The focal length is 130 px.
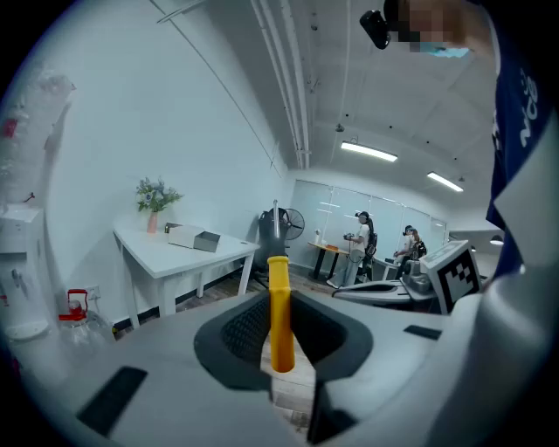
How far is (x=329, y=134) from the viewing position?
9.705ft

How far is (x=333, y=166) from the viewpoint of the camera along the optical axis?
356.0 cm

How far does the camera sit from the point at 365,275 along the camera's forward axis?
265.6cm

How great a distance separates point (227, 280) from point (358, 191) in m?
3.863

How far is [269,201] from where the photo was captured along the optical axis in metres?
2.929

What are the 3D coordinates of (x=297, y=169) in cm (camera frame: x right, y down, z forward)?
(55.8, -169.7, 377.3)

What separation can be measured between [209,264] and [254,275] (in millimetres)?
1452

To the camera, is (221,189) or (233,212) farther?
(233,212)

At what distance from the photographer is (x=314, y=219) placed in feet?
11.754

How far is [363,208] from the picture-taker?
331.9 cm

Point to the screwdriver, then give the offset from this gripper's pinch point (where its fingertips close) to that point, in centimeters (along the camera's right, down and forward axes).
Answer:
(278, 292), offset (-0.9, 0.2, -0.5)

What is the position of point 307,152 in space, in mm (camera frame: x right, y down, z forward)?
(646, -1697, 2767)

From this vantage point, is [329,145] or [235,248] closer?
[235,248]

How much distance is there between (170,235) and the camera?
1.865 feet

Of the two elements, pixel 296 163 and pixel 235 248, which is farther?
pixel 296 163

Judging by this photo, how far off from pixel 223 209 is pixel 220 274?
93.1cm

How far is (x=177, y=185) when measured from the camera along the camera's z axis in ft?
2.789

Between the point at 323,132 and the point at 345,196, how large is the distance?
1860 mm
